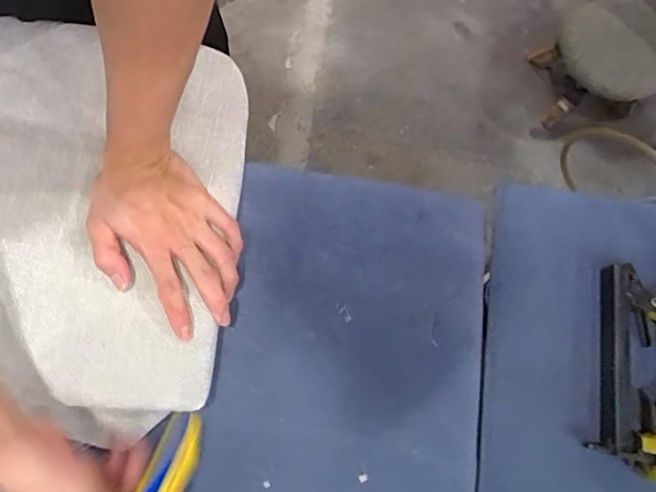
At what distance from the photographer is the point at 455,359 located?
50.4 centimetres

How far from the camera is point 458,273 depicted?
1.734 ft

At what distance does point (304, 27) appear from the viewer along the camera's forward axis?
1.47 meters

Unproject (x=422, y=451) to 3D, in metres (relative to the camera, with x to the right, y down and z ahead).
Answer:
(0.088, 0.192, 0.473)

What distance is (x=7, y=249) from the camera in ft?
1.45

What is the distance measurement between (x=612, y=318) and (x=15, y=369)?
554 millimetres

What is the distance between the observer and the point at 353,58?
1475mm

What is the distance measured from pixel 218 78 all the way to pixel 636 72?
1140mm

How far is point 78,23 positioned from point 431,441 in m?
0.56

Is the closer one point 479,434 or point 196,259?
point 196,259

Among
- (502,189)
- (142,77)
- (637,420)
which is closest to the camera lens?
(142,77)

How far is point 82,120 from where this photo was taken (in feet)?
1.59

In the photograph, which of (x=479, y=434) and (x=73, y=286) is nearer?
(x=73, y=286)

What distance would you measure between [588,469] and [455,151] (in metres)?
1.07

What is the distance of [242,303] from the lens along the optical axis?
0.50 metres

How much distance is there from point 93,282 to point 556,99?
1398 mm

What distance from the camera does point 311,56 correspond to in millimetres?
1451

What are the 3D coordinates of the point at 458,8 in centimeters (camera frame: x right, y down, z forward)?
(40.0, -73.3, 153.7)

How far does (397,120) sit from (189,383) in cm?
115.1

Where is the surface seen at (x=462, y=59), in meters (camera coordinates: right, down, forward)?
(0.386, -0.542, 1.447)

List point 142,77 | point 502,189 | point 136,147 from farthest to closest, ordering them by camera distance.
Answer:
point 502,189
point 136,147
point 142,77

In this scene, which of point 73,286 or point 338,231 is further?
point 338,231

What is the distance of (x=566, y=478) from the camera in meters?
0.46
